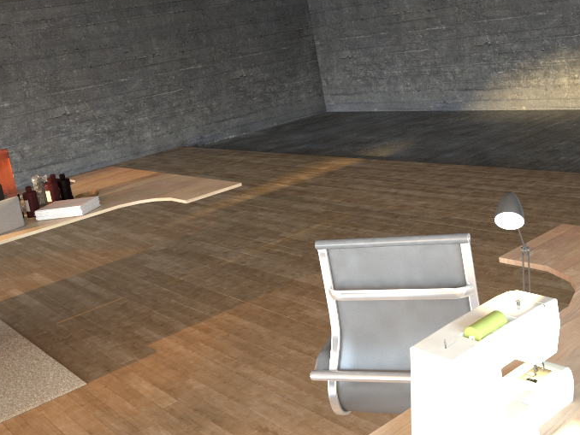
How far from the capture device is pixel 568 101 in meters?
9.40

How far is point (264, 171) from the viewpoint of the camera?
867 centimetres

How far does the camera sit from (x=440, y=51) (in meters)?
10.9

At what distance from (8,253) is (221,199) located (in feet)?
6.56

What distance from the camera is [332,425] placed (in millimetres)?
3205

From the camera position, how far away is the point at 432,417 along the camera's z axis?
4.75 ft

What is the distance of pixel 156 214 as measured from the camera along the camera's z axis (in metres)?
7.54

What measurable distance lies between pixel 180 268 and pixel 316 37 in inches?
327

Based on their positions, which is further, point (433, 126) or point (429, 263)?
point (433, 126)

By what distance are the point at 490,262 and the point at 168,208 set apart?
3.96m

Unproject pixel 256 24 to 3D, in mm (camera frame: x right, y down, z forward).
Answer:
(-576, -3229, 12418)

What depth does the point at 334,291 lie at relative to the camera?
2.16 metres

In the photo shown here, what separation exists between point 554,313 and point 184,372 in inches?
107

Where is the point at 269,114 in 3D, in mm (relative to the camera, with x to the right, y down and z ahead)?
(-359, -1739, 12768)

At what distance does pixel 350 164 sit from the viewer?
26.8 ft

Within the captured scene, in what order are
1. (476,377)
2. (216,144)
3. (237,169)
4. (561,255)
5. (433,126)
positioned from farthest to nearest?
(216,144)
(433,126)
(237,169)
(561,255)
(476,377)

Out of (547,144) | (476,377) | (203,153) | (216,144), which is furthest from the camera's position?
(216,144)

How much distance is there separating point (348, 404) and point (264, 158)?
735 centimetres

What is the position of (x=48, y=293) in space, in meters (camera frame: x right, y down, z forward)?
(-1.74, 0.53, 5.68)

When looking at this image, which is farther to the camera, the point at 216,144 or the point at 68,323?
the point at 216,144

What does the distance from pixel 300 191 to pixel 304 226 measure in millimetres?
1240

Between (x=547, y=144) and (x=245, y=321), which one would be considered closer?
(x=245, y=321)

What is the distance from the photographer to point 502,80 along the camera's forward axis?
10.1 meters
